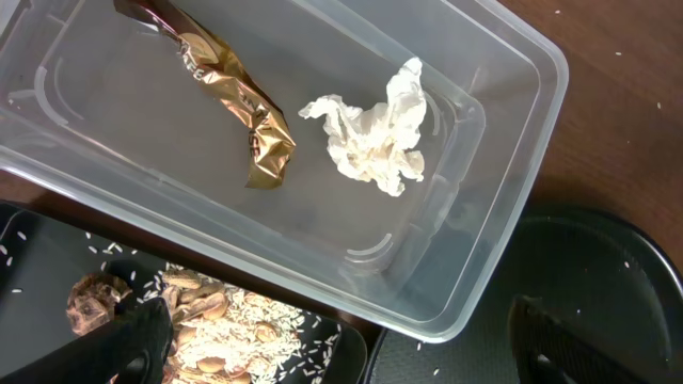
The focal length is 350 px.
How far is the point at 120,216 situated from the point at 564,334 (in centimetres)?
17.2

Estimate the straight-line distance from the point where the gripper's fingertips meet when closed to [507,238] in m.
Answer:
0.143

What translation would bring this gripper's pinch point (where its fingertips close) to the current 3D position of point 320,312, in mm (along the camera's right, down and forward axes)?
(-16, 63, 185)

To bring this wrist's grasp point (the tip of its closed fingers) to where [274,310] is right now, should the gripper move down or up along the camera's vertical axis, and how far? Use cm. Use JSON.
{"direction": "down", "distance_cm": 5.9}

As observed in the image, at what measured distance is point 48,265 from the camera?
0.238 metres

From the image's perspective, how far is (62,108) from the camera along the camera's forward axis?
9.26 inches

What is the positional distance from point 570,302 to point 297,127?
30.9 centimetres

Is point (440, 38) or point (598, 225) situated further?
point (598, 225)

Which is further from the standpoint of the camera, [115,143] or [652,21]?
[652,21]

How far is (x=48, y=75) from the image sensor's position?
233 millimetres

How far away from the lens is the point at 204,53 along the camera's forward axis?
0.224 meters

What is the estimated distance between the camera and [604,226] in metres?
0.325

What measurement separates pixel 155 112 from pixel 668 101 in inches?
19.38

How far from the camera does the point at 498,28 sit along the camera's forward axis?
20.2cm

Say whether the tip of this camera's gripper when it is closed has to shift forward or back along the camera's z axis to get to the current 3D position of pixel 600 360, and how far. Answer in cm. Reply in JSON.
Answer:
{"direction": "back", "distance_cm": 3.2}

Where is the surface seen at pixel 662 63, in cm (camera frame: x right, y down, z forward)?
(33.3, -13.5, 35.7)

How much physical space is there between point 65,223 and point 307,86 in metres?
0.197

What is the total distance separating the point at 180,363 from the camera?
255 millimetres

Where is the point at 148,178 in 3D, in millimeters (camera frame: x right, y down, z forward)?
(-138, -10, 246)

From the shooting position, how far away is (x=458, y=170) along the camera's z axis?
0.299 m

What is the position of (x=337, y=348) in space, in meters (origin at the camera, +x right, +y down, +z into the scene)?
(-0.003, 0.129, 0.286)

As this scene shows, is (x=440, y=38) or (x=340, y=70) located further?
(x=340, y=70)

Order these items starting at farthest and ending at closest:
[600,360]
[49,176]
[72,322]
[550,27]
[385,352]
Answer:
[550,27], [385,352], [72,322], [49,176], [600,360]

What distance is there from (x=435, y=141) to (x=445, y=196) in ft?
0.159

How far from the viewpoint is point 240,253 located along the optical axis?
0.179 meters

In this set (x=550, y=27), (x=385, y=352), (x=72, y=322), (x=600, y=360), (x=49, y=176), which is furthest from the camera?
(x=550, y=27)

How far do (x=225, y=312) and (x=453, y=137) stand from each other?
0.235m
